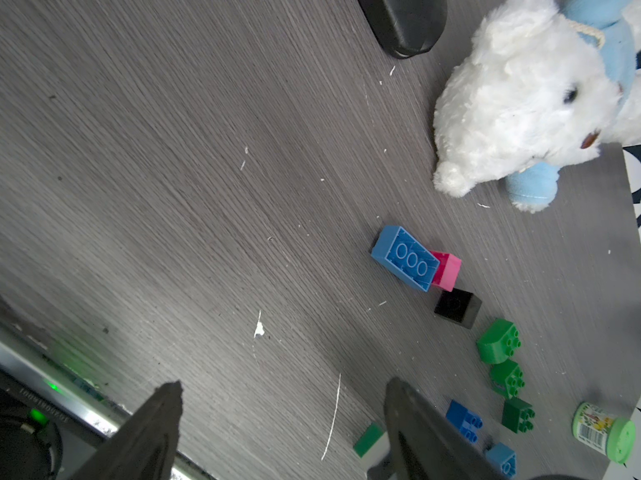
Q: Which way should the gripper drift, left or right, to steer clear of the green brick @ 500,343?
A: left
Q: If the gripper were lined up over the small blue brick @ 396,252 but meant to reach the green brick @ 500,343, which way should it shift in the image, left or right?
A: right
